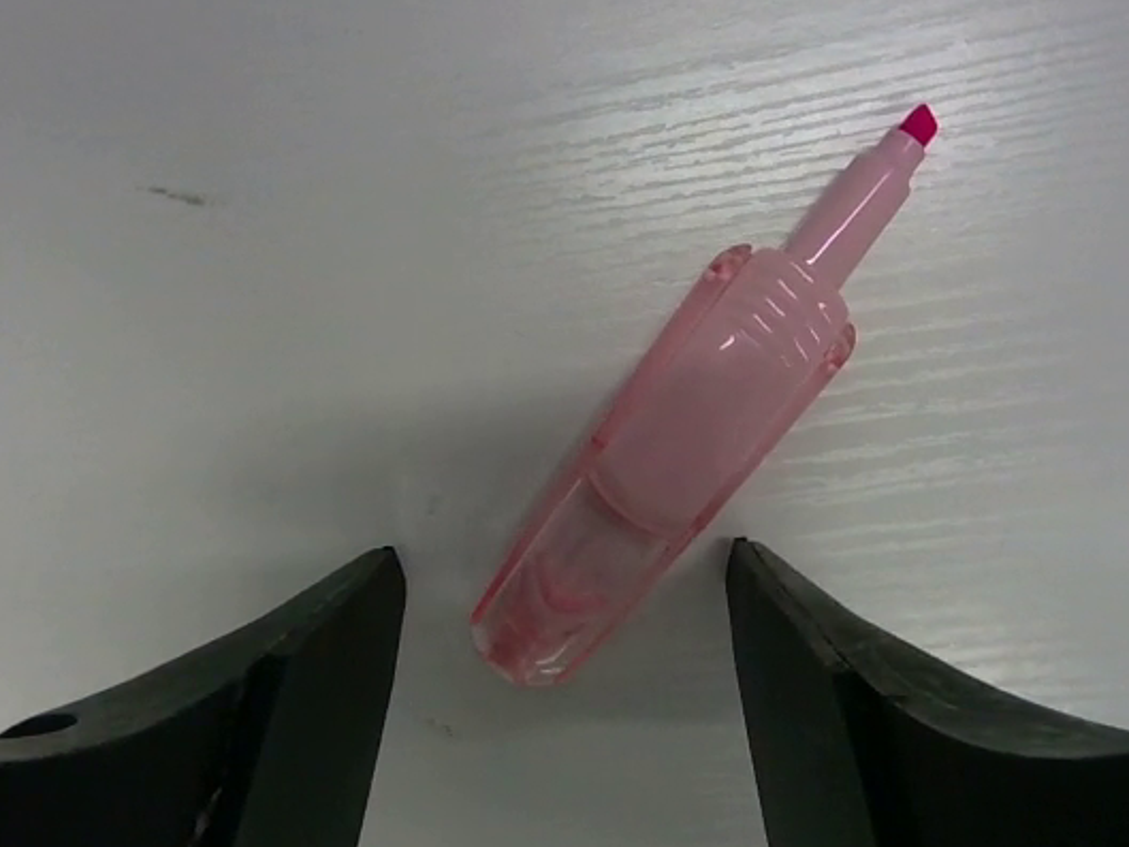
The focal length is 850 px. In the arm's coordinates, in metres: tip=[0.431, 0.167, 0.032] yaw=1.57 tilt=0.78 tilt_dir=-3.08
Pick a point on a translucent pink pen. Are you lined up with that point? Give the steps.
Translucent pink pen: at (673, 472)
Going straight down, the gripper lands at: (563, 567)
Error right in the picture ≈ 0.019 m
Error up in the picture ≈ 0.018 m
Picture right, in the arm's axes = (cos(yaw), sin(yaw)) = (cos(1.57), sin(1.57)) = (0.001, 1.000)
Picture up, in the arm's axes = (-sin(yaw), cos(yaw)) = (-1.000, 0.001)
Move = error right · picture right + error up · picture up = 0.019 · (0.001, 1.000) + 0.018 · (-1.000, 0.001) = (-0.018, 0.019) m
Target = tip + move = (0.431, 0.167) + (-0.018, 0.019) = (0.413, 0.186) m
Distance to move = √((-0.018)² + 0.019²) = 0.026 m
Lined up (within 0.02 m)? 0.026 ≥ 0.02, so no
